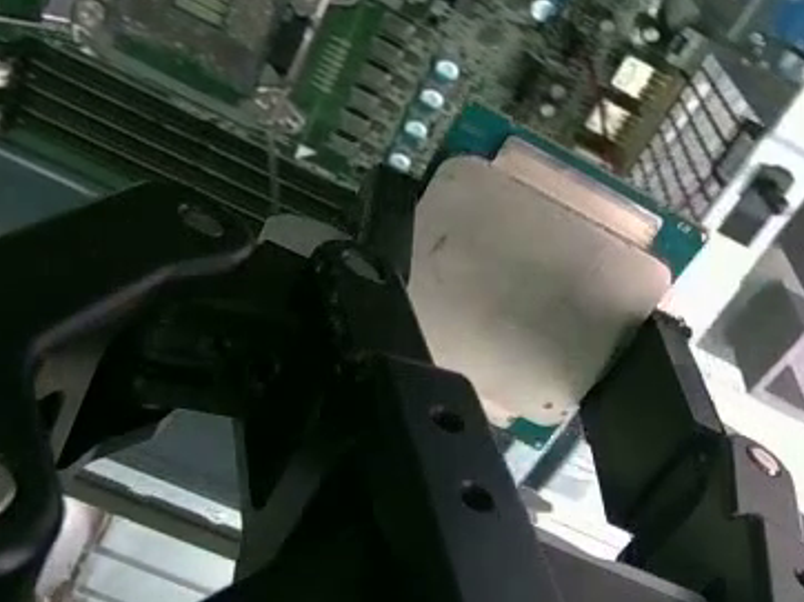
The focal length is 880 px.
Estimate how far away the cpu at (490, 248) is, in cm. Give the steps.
Actual size ≈ 4.3 cm
Endpoints: (418, 196), (623, 345)
Size in the image = √((623 − 418)² + (345 − 196)²) = 253 px
Distance from the camera = focal length × actual size / size in the image = 880 × 4.3 / 253 = 15.0 cm
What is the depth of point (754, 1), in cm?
21.4
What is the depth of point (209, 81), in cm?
34.0
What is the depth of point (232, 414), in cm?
11.0
